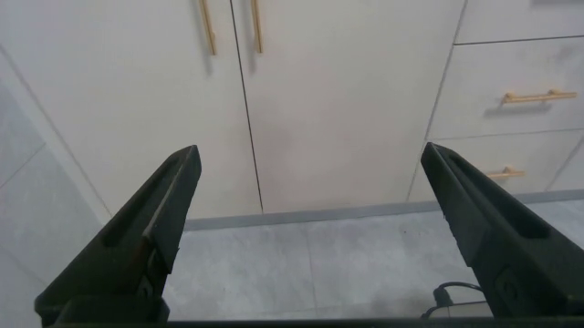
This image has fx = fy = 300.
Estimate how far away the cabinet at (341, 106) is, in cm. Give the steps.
Real size ≈ 40.4 cm
Endpoints: (248, 106), (432, 106)
Apparent size = 432 - 248 = 184 px
Depth = focal length * real size / apparent size = 300 * 40.4 / 184 = 65.9 cm
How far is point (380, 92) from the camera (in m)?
0.621
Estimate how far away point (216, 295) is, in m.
0.800
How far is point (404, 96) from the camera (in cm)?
63.2
